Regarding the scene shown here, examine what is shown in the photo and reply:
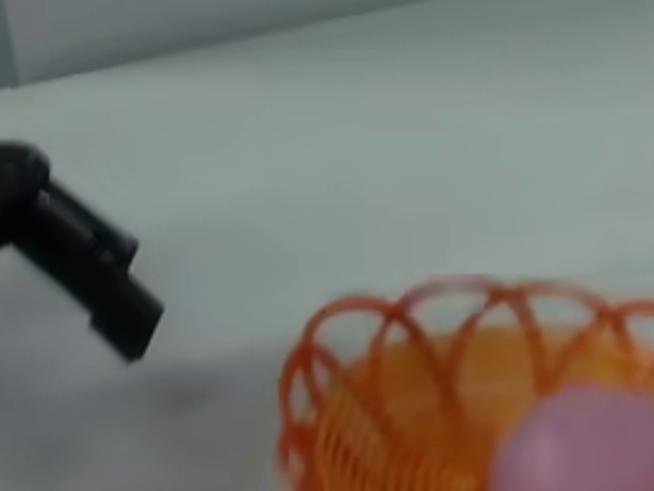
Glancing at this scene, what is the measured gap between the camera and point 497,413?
400 mm

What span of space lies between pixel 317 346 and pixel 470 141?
26.9cm

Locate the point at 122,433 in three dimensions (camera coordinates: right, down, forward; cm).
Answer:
(-6.1, 5.5, 44.9)

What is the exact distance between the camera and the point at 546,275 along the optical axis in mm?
511

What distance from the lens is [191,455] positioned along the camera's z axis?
17.02 inches

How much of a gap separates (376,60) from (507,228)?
234 millimetres

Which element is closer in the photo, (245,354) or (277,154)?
(245,354)

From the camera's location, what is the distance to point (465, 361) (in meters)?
0.408

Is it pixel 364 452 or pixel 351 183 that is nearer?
pixel 364 452

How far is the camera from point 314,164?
63.7 cm

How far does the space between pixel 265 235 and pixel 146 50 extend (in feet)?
0.920

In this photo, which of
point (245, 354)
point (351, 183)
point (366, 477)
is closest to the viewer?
point (366, 477)

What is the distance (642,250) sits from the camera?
518 mm

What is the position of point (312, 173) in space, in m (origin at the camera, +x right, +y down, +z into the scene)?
(-0.006, -0.030, 0.625)

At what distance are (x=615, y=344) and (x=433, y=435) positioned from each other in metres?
0.055

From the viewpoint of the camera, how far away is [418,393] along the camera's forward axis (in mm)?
401

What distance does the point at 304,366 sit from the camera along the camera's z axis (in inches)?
15.07
